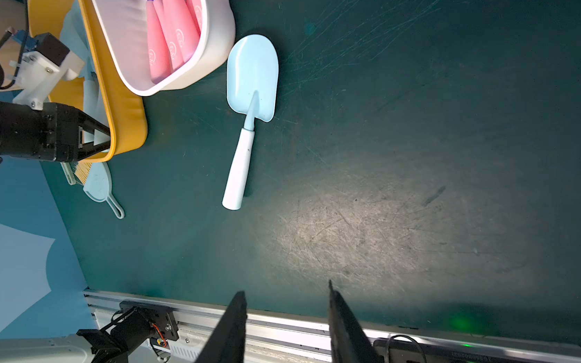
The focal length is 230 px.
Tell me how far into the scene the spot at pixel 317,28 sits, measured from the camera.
Roughly 239 mm from the viewpoint.
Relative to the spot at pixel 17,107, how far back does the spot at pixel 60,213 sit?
373 mm behind.
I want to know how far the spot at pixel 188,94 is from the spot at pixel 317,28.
That's roughly 200 mm.
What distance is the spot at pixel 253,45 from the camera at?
Looks like 258 mm.
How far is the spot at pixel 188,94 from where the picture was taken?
Somewhere near 331 mm.
